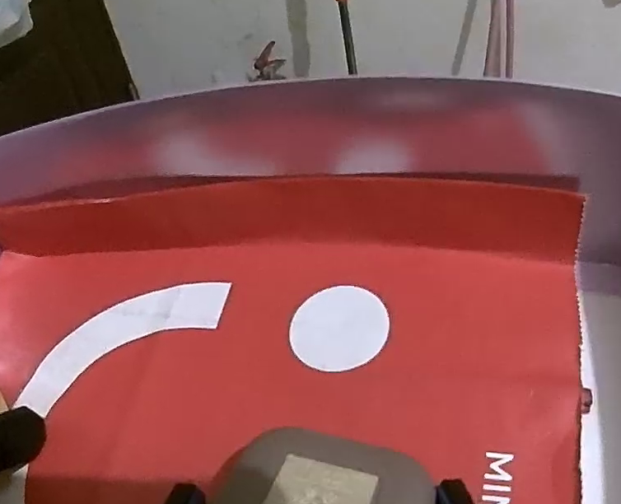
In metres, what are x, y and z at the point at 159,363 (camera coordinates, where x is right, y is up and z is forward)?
(-0.052, -0.037, 0.164)

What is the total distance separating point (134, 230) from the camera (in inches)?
7.77

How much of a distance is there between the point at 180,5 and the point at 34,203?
128.9 cm

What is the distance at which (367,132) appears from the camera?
0.155 metres

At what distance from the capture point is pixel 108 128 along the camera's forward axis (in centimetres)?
17.2

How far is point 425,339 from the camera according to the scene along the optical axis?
0.149 metres

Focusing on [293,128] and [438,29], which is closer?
[293,128]

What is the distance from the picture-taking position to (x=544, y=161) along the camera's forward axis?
145mm

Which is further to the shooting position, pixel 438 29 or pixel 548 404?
pixel 438 29

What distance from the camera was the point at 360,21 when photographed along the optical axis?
3.953ft

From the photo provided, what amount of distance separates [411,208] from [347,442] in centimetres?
8.3

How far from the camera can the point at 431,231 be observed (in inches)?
6.55

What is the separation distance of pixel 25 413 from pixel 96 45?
1.405m

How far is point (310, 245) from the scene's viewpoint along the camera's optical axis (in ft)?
0.599

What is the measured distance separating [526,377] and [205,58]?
1.444 m

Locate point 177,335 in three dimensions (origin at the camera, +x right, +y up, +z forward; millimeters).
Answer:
(-47, -28, 171)

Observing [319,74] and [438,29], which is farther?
[319,74]

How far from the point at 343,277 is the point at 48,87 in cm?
120.8

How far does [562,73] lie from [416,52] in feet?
1.272

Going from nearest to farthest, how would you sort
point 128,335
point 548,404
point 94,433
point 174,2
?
point 548,404, point 94,433, point 128,335, point 174,2

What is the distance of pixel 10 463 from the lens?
5.15 inches

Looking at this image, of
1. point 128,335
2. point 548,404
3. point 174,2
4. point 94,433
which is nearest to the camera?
point 548,404

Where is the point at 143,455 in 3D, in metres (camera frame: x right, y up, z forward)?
(-0.052, -0.060, 0.139)
